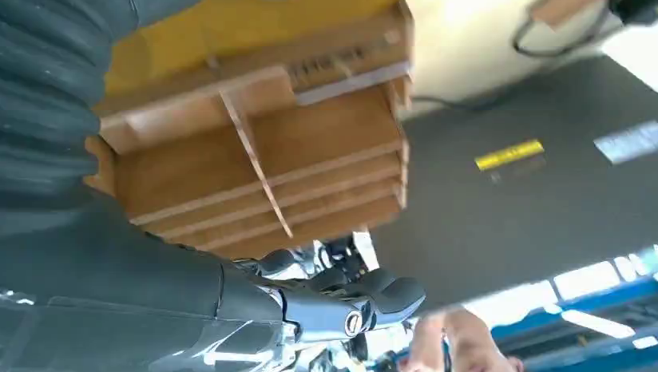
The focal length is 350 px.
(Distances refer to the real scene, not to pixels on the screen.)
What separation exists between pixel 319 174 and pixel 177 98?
0.397 ft

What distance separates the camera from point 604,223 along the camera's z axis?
33.7cm

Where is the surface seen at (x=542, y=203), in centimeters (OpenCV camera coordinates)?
(23.0, 1.9, 36.7)

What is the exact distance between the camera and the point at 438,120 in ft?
1.549

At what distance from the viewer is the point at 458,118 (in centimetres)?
46.5

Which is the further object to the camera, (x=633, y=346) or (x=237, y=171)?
(x=633, y=346)

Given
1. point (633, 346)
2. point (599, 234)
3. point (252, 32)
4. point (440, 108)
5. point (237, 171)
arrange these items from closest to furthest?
1. point (252, 32)
2. point (237, 171)
3. point (599, 234)
4. point (440, 108)
5. point (633, 346)

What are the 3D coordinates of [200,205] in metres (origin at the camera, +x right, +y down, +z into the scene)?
(-0.094, 0.014, 0.255)

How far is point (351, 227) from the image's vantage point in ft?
1.078

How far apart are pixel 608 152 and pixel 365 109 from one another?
0.304 m

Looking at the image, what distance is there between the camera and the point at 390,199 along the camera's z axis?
323 millimetres

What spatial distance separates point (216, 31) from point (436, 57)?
0.842 ft

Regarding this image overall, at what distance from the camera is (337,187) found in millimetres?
277

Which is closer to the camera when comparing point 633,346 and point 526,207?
point 526,207

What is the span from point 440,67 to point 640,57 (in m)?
0.384

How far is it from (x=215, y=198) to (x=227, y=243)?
81 mm

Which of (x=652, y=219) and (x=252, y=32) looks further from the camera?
(x=652, y=219)

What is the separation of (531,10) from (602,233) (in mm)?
226

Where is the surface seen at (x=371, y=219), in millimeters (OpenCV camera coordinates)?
(40, 31, 326)

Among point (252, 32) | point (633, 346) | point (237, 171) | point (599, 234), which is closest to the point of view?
point (252, 32)

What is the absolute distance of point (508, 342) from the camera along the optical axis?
4.806m

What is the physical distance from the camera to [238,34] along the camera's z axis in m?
0.184

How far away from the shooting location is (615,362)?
3539mm
